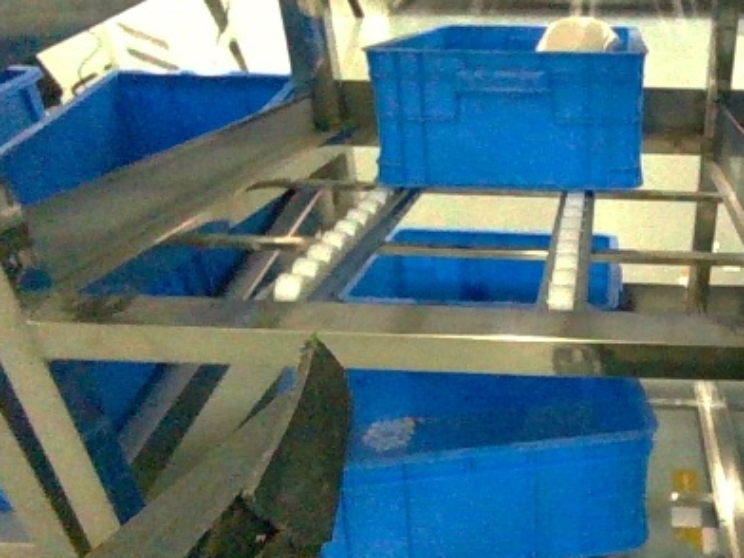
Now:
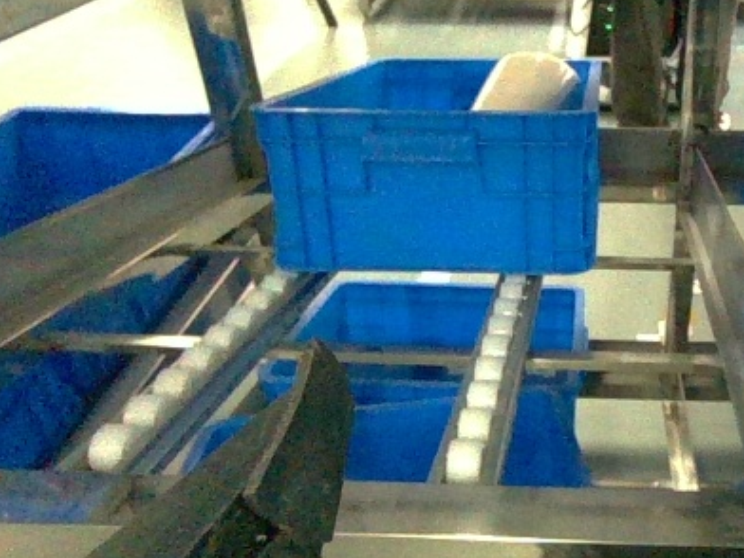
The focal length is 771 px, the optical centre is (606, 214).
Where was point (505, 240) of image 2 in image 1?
[570, 160]
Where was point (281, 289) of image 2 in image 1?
[383, 201]
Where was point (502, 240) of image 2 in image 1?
[567, 160]
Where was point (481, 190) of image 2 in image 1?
[550, 118]
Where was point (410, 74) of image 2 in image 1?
[470, 39]
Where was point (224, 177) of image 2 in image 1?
[305, 128]
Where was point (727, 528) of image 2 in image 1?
out of view
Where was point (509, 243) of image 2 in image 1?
[573, 163]
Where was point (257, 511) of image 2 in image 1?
on the gripper
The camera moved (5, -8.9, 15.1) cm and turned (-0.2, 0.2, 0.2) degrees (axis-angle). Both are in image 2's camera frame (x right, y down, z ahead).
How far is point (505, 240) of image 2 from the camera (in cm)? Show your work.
Same point in image 1: (570, 160)
Lens distortion: small
With the camera's turn undone = (570, 160) rotated by (0.2, -0.2, -0.2) degrees = (567, 157)
Disparity in y = 157 − 240 = -83 px
Pixels from centre = 157 − 214 = -57 px
Depth = (focal length × move down − pixels from centre × move ahead) / disparity = (771 × (-8.9) − (-57) × 15.1) / (-83) = (-6861.9 − (-860.7)) / (-83) = -6001.2 / (-83) = 72.3 cm
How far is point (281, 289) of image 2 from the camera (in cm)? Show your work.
Same point in image 1: (383, 201)
Lens distortion: small
With the camera's turn undone = (383, 201) rotated by (0.2, -0.2, -0.2) degrees = (380, 199)
Disparity in x = 380 − 281 = 99 px
Pixels from centre = 380 − 606 = -226 px
Depth = (focal length × move right − pixels from centre × move ahead) / disparity = (771 × 5 − (-226) × 15.1) / 99 = (3855 − (-3412.6)) / 99 = 7267.6 / 99 = 73.4 cm
